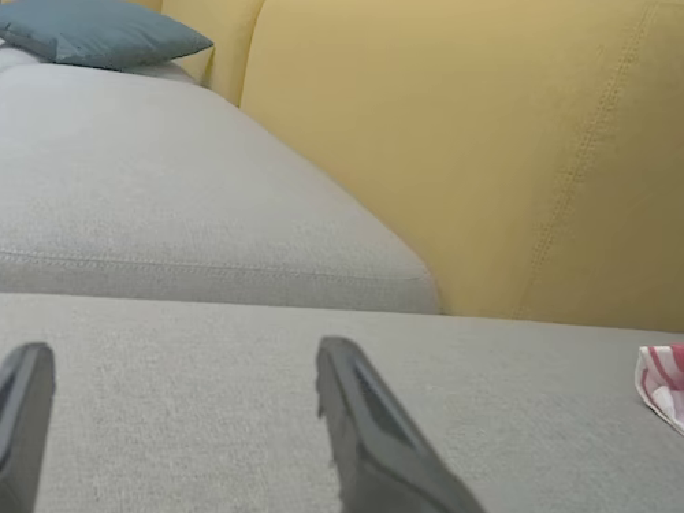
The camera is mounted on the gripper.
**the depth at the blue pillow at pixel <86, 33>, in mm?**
1593

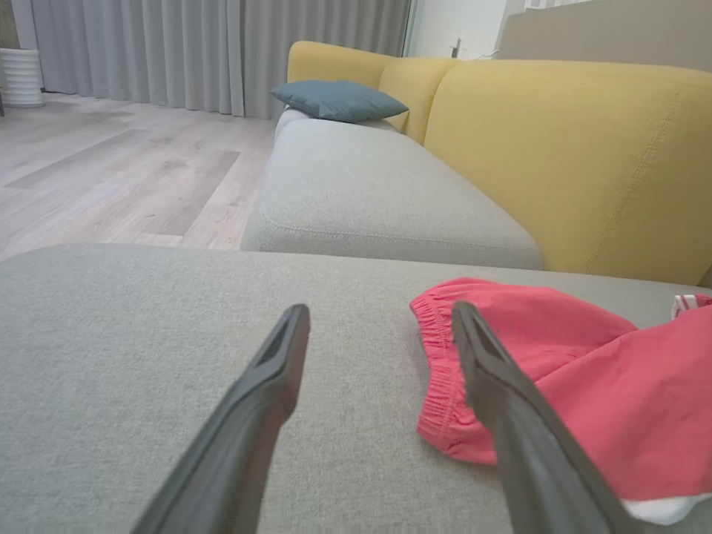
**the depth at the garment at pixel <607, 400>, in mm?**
216

